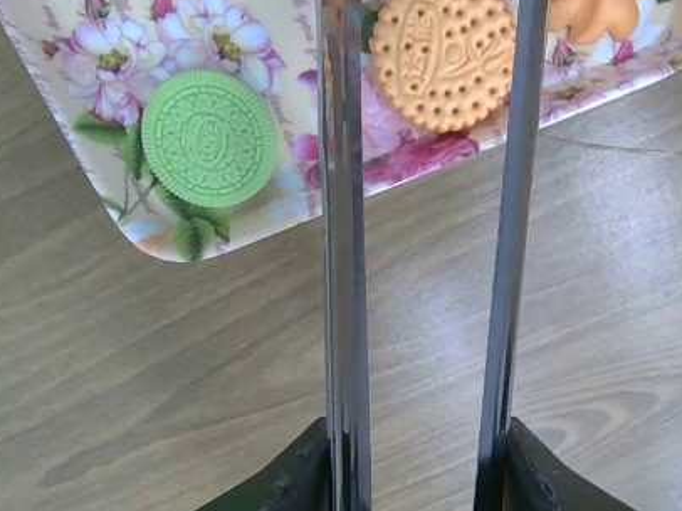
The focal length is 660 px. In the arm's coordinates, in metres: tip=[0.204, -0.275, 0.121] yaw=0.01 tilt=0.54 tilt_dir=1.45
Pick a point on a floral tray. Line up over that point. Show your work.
Floral tray: pixel (103, 22)
Spot straight below the gripper: (397, 303)
Error right in the picture: about -0.093 m
Error up in the picture: about 0.099 m
Picture right, in the arm's axes = (cos(yaw), sin(yaw)) = (cos(0.01), sin(0.01)) = (1.000, 0.010)
Picture up, in the arm's axes = (-sin(yaw), cos(yaw)) = (-0.010, 1.000)
Move = error right * picture right + error up * picture up = -0.093 * (1.000, 0.010) + 0.099 * (-0.010, 1.000) = (-0.094, 0.098) m
Goal = tip + move = (0.204, -0.275) + (-0.094, 0.098) = (0.110, -0.177) m
Length of the move = sqrt((-0.094)^2 + 0.098^2) = 0.136 m
Lined up before moving (within 0.02 m)? 0.136 >= 0.02, so no
